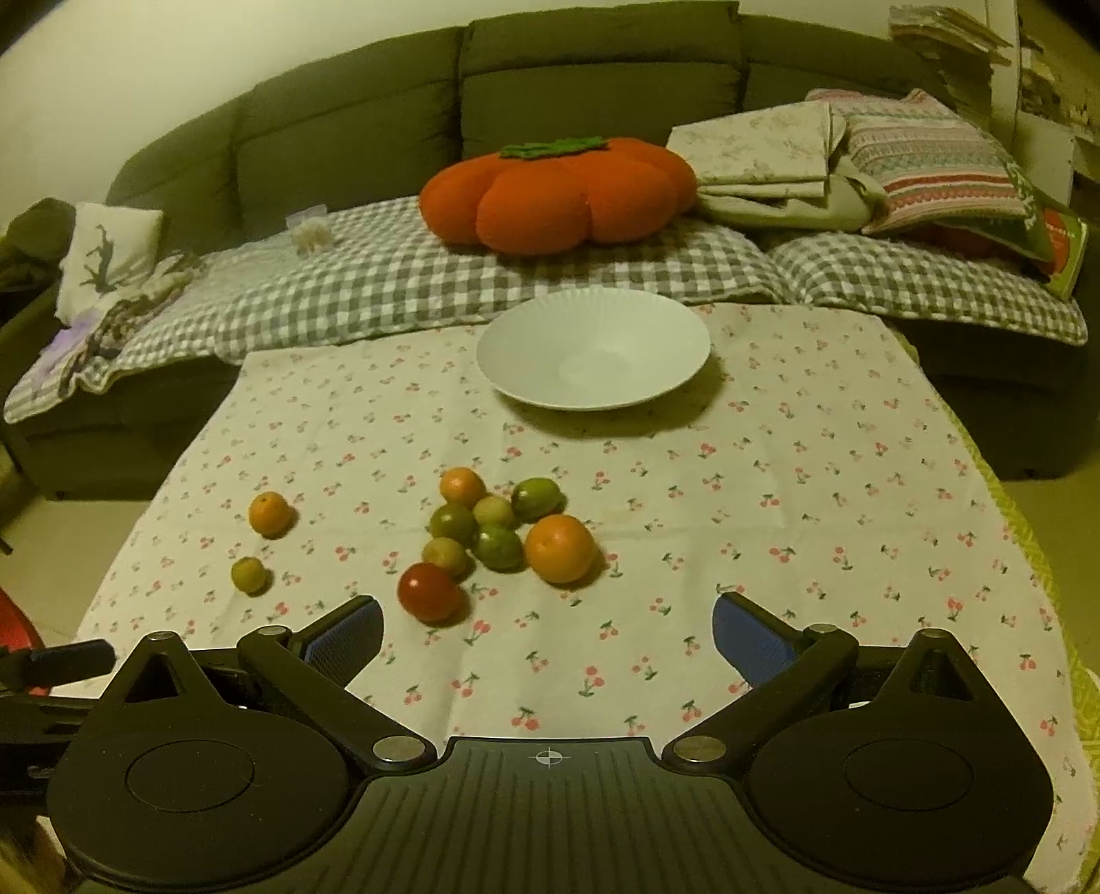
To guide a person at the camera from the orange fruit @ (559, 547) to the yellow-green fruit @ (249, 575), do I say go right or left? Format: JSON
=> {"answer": "left"}
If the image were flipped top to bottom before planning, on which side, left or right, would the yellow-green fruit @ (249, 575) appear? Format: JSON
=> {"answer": "left"}
